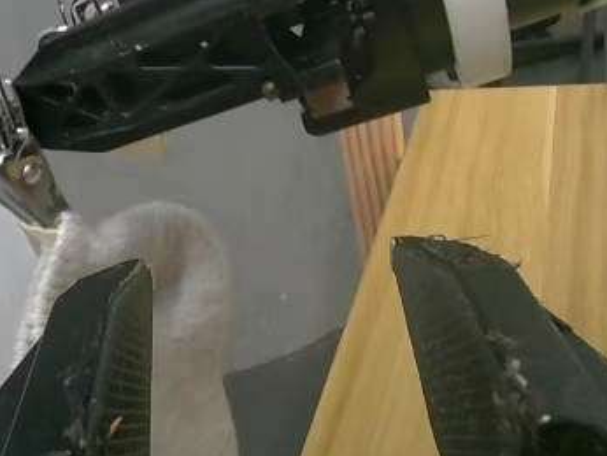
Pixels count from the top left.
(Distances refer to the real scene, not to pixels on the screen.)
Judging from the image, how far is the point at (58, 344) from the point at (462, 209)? 394 millimeters.
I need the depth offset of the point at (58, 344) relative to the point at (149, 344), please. -21 millimeters.
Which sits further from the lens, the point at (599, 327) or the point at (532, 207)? The point at (532, 207).
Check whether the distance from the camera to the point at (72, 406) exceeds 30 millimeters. Yes.
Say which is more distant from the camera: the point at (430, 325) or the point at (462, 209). The point at (462, 209).
